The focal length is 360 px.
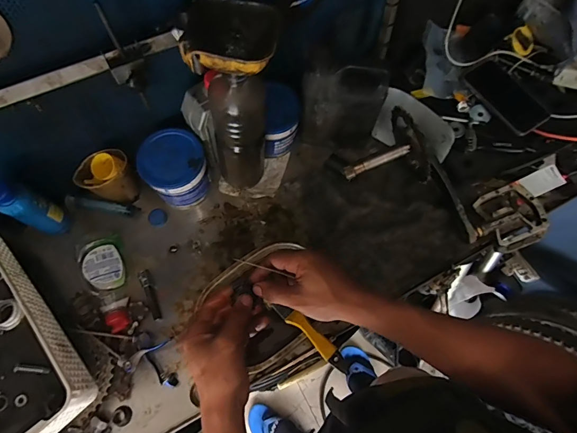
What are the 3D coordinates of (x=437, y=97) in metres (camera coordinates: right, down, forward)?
(0.273, -0.218, 0.660)

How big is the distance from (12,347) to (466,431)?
0.574m

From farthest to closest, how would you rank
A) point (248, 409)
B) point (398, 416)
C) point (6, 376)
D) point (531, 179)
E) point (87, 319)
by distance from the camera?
point (248, 409)
point (531, 179)
point (87, 319)
point (6, 376)
point (398, 416)

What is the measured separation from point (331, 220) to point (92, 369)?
43.1cm

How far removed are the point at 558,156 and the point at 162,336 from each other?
789 mm

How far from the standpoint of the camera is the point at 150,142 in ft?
1.881

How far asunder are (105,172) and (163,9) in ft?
0.848

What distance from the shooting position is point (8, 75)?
1.329 feet

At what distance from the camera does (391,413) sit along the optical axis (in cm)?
42.8

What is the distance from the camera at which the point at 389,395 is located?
50.2 cm

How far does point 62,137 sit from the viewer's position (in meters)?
0.525

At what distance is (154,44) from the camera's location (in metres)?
0.448

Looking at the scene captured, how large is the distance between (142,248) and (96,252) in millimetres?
73

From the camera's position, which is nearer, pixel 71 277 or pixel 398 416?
pixel 398 416

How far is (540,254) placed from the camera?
3.456ft

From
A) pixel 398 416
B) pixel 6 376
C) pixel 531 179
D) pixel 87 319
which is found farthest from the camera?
pixel 531 179

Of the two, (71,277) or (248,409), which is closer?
(71,277)

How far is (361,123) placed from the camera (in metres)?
0.611

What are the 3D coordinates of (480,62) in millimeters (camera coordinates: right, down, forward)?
(366, -293, 687)

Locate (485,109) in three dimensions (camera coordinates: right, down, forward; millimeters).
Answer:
(355, -193, 651)

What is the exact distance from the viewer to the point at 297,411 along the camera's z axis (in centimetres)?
126.6

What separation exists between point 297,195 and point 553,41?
0.565 metres

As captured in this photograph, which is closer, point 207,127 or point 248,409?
point 207,127
